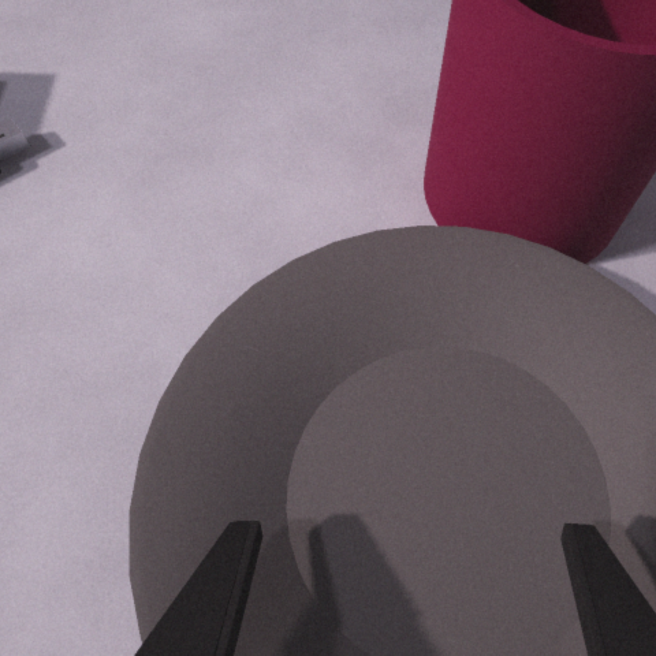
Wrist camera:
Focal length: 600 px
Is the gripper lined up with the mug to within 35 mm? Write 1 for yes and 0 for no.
0
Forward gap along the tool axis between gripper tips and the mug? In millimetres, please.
I'd say 56 mm.
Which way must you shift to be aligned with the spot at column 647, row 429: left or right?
Pretty sure it's right.
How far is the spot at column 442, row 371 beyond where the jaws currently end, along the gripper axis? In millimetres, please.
I'd say 49 mm.
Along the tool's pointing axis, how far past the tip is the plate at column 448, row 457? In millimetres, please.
The plate: 28 mm.
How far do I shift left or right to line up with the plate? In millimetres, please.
Roughly 10 mm to the right.
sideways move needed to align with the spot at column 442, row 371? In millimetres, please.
8 mm to the right or so.
